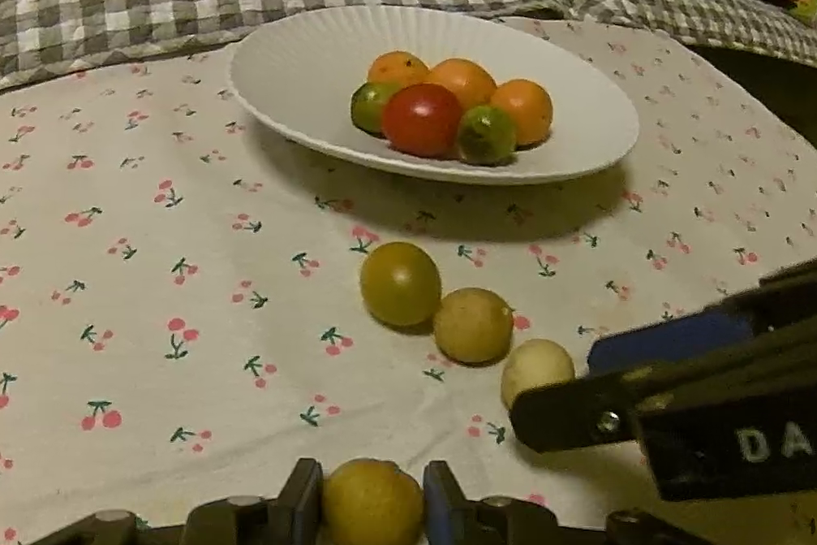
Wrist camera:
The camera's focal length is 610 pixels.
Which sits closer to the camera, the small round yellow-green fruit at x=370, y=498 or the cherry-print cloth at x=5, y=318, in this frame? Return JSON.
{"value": "small round yellow-green fruit"}
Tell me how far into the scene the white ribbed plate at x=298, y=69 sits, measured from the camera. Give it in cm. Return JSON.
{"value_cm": 30.5}
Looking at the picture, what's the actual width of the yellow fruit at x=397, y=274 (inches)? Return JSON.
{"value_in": 1.1}
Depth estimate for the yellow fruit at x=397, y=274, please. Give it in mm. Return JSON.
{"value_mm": 206}
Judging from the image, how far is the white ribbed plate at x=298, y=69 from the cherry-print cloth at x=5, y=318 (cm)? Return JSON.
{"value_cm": 19.9}
